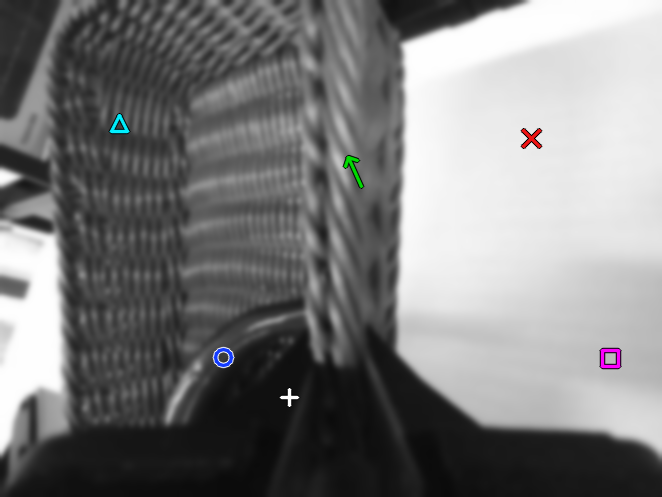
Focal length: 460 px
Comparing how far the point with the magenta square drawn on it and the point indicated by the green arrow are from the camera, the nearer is the point indicated by the green arrow.
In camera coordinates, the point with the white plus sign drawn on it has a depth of 89 mm.
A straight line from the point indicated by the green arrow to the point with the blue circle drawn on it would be 105 mm long.
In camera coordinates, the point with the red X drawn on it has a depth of 335 mm.
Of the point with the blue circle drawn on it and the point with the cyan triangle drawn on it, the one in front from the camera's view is the point with the blue circle drawn on it.
